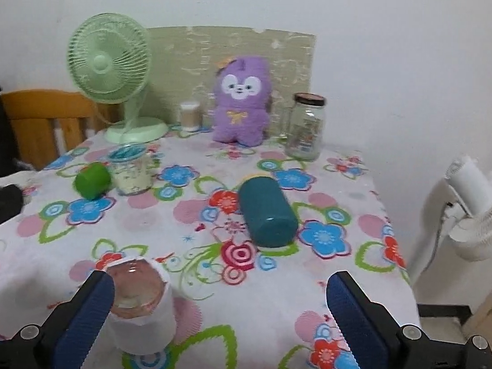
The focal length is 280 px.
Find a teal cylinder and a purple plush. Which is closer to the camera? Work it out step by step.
Teal cylinder: at (272, 223), depth ≈ 33.1 cm
Purple plush: at (242, 91), depth ≈ 60.3 cm
Depths: 33.1 < 60.3
Closer to the camera: teal cylinder
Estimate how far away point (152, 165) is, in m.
0.551
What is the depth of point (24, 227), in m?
0.364
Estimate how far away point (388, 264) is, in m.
0.322
